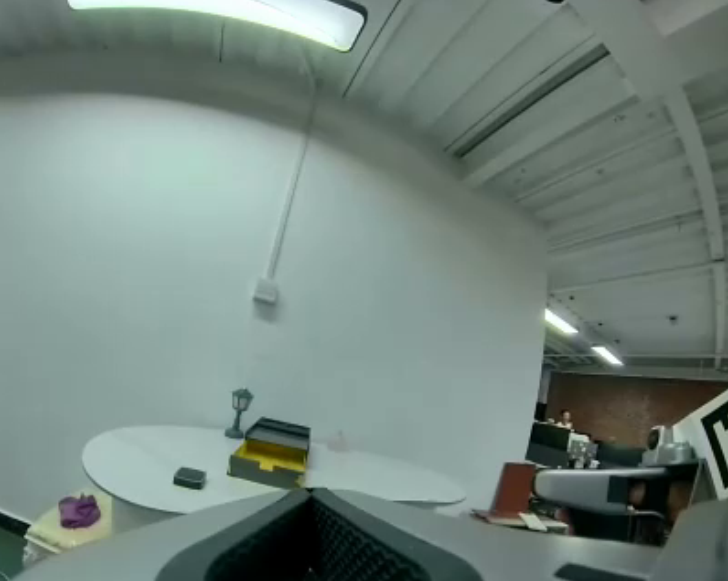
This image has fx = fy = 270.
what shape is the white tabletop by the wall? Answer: It's a long oval with rounded ends.
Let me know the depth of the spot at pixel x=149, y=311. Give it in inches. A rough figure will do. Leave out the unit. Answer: 34
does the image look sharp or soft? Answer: a bit soft, with wide-angle distortion
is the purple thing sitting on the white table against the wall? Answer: no, it's off to the left, lower down
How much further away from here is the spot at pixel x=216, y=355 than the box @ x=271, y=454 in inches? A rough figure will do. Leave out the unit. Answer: 10
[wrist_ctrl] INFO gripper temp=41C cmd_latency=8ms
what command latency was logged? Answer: 8 ms
